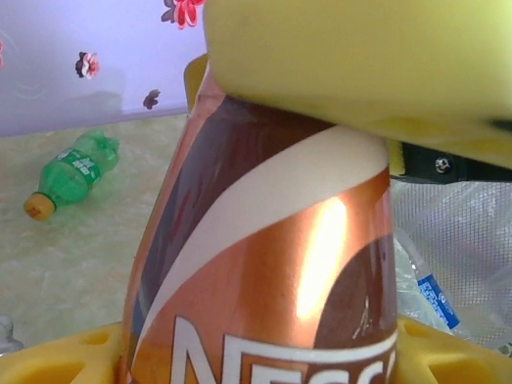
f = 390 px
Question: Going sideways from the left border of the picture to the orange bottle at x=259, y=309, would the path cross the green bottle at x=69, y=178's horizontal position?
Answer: yes

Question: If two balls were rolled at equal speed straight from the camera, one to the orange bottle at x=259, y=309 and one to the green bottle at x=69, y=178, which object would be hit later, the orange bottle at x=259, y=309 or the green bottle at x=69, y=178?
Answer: the green bottle

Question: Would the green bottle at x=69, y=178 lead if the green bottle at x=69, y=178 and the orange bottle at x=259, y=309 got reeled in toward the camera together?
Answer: no

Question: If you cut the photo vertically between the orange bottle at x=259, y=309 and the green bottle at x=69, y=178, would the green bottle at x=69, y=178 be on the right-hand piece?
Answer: no

